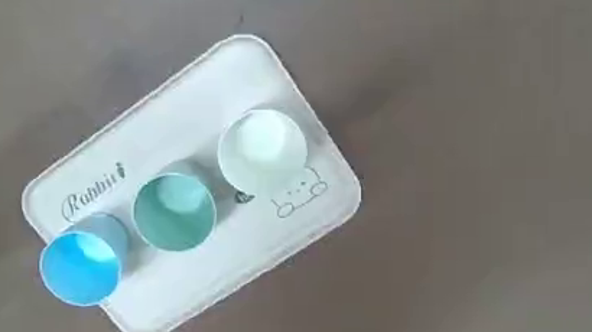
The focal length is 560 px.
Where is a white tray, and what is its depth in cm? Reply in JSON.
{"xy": [175, 123], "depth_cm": 56.1}
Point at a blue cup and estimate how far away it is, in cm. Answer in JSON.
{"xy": [83, 263], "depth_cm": 57.4}
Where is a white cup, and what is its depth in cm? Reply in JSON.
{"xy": [262, 152], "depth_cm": 56.8}
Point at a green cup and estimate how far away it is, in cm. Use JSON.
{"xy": [175, 205], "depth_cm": 57.7}
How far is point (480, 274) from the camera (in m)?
0.607
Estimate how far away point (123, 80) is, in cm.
55.1
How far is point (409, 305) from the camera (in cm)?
62.0
